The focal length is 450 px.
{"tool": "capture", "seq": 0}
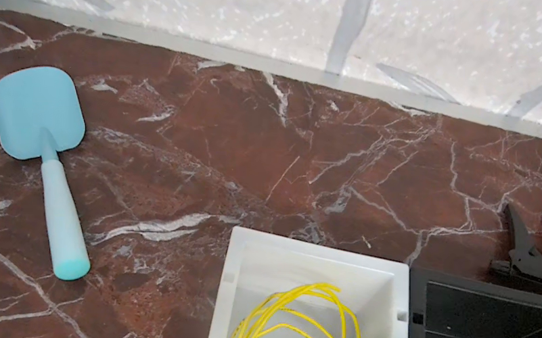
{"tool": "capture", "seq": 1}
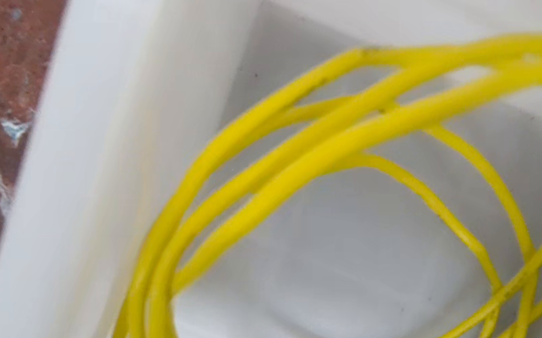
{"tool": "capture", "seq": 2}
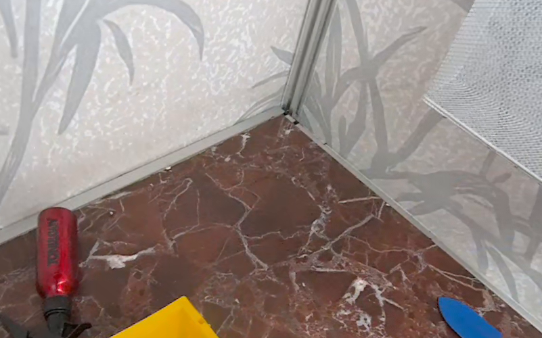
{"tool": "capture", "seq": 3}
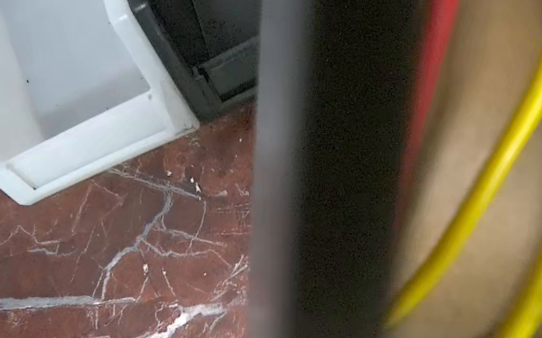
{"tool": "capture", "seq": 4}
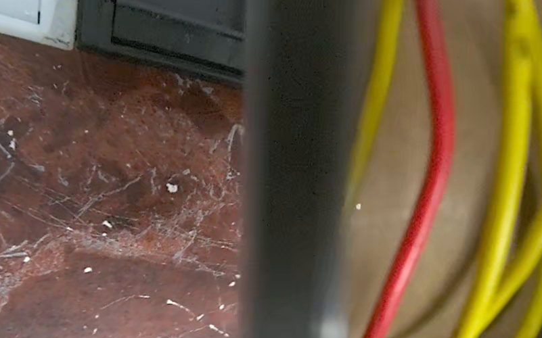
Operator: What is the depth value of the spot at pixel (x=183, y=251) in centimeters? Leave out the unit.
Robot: 26.4
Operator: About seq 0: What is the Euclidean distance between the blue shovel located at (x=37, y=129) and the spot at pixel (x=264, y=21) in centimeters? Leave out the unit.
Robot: 24.4
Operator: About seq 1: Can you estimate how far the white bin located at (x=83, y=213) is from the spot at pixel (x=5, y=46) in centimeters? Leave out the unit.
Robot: 10.1
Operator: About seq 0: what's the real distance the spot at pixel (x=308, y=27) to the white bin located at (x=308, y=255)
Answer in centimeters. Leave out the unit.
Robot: 27.0
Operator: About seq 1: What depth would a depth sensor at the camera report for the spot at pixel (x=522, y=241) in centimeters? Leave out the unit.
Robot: 12.5
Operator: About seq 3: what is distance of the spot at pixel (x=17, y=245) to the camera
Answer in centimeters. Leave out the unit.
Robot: 30.0
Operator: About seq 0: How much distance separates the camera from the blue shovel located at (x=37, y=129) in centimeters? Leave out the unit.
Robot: 39.4
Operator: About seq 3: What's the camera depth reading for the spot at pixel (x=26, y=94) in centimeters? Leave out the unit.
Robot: 29.9
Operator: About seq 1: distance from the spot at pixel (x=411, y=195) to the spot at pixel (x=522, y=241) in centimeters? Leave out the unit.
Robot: 3.1
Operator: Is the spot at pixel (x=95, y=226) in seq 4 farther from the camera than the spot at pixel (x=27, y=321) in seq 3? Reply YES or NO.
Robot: NO
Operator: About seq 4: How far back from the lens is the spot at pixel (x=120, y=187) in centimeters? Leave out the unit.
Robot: 25.5
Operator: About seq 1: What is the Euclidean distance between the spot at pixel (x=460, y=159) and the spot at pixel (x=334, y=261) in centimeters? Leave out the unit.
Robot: 4.3
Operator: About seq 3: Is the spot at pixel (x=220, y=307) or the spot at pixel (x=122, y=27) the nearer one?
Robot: spot at pixel (x=122, y=27)
